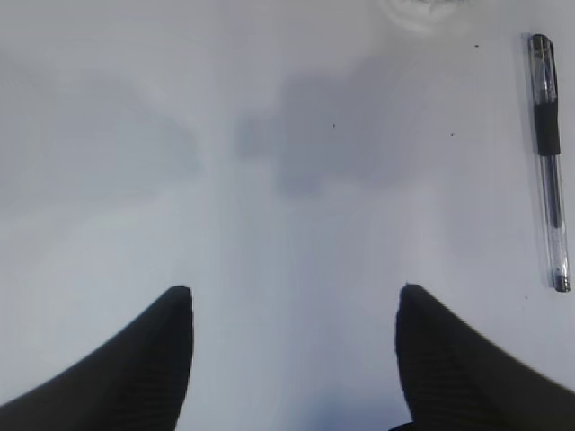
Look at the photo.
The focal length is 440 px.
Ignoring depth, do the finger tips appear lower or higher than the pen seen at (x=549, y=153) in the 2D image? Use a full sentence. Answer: In the 2D image, the finger tips appear lower than the pen seen at (x=549, y=153).
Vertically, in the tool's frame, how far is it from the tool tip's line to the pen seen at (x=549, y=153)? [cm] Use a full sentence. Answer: The gripper's vertical error to the pen seen at (x=549, y=153), expressed in its own frame, is 0.6cm up.
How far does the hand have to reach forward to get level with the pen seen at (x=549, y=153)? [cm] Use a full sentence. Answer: The forward distance from the fingertips along the approach axis to the pen seen at (x=549, y=153) is 15.1cm.
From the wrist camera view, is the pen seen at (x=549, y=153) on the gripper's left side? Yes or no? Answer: No.
